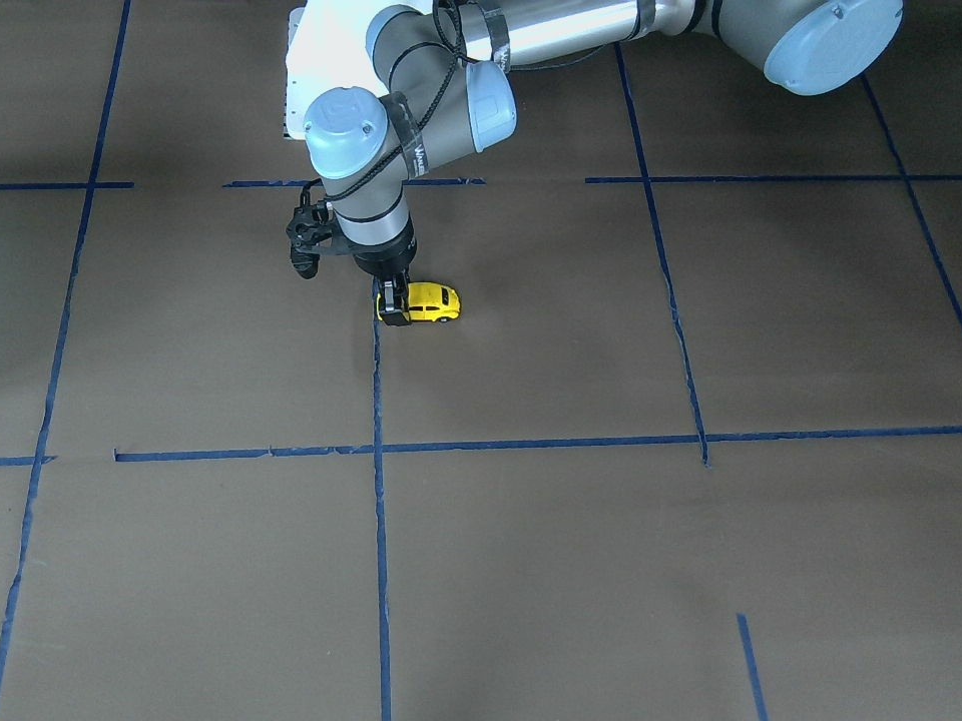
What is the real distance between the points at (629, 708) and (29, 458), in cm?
73.0
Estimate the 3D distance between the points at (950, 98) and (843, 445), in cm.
67.9
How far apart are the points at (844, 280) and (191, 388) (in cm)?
89.1
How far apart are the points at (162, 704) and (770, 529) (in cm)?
70.1
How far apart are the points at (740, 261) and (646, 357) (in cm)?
21.6
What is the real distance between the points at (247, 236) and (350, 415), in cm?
30.1
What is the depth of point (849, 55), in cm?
68.5
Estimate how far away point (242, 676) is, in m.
0.727
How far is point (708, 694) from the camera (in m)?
0.731
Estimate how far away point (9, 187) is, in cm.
96.6
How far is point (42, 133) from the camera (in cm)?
100.7
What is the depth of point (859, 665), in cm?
75.6
